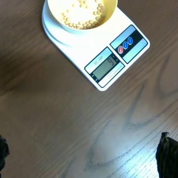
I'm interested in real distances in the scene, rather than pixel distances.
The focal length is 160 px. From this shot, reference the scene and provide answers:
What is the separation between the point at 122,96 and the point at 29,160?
22.8cm

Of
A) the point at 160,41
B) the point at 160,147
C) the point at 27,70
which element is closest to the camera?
the point at 160,147

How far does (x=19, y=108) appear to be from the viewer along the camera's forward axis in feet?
1.048

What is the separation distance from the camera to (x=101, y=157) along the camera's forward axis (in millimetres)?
321

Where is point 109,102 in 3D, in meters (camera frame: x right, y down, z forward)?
(0.041, 0.028, 0.337)

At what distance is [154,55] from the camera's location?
14.21 inches

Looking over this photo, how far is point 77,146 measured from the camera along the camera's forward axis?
319 mm

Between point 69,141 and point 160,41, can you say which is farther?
point 160,41

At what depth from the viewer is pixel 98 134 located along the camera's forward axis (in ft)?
1.072

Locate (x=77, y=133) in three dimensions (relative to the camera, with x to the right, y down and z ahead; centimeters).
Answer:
(-2.4, 8.9, 32.3)

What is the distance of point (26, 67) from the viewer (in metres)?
0.332

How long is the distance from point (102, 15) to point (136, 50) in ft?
0.325

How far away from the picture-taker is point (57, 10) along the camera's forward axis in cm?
29.6

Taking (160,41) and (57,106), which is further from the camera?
(160,41)

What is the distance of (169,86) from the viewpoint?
0.354 m

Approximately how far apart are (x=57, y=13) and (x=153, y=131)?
0.300 meters

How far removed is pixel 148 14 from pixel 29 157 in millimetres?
403
